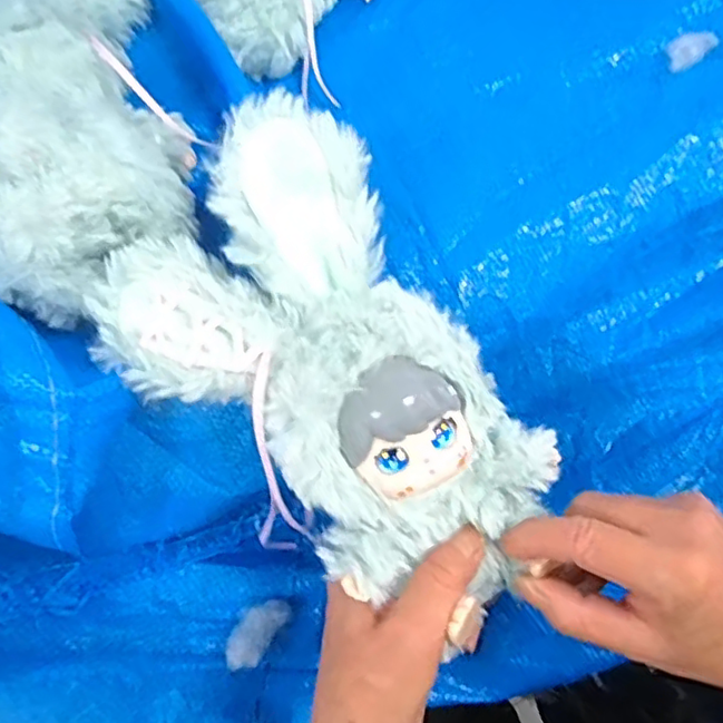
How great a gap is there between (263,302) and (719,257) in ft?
0.91

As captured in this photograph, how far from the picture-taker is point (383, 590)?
27.2cm

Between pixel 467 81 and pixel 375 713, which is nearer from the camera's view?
pixel 375 713

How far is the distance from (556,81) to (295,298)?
20.6cm

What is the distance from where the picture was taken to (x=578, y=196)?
34.2 centimetres

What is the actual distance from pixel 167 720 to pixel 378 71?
36.8 centimetres

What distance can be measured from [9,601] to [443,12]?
0.39 metres

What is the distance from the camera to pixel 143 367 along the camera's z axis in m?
0.29

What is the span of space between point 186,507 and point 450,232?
0.653 feet

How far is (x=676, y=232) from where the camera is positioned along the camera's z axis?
366 millimetres

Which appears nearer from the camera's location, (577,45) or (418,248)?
(418,248)

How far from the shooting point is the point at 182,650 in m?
0.35

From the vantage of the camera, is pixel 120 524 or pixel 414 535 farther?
pixel 120 524

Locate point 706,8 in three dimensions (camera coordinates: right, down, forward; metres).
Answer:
(0.193, -0.197, 0.393)

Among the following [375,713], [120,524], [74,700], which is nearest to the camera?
[375,713]

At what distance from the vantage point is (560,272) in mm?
343

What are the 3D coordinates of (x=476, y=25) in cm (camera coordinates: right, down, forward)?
(6.5, -18.9, 39.4)

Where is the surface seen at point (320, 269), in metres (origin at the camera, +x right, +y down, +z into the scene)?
(-0.017, -0.038, 0.283)

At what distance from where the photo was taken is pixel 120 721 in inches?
13.01

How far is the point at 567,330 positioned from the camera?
1.314ft

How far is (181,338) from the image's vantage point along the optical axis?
28.5 centimetres

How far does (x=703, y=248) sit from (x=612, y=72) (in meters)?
0.11

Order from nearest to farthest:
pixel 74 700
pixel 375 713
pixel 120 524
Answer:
pixel 375 713
pixel 74 700
pixel 120 524
